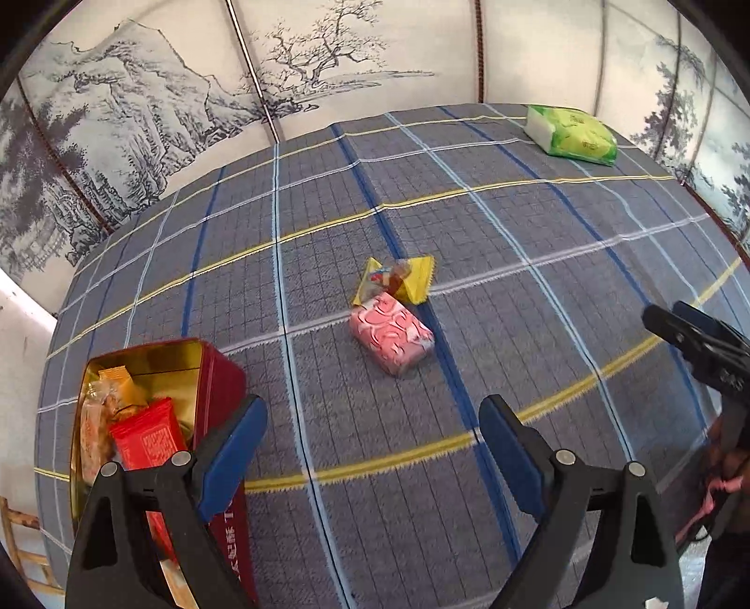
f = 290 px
Supposing the image were spun a quarter turn four times, would the pink patterned snack pack near column 397, row 339 lie to the left or right of the red packet near column 146, row 438?
Answer:
Right
Would light from a torch held at the pink patterned snack pack near column 397, row 339 have to travel right or left across the picture to reach the red packet near column 146, row 438?
Answer:
Left
Reading the photo row by row from the top, which of the pink patterned snack pack near column 397, row 339 or the red packet near column 146, row 438 would you reach first?
Answer:
The pink patterned snack pack
Scanning the photo from top to bottom, do you reach the red packet near column 146, row 438 before the yellow snack near column 407, row 280?
Answer:
No
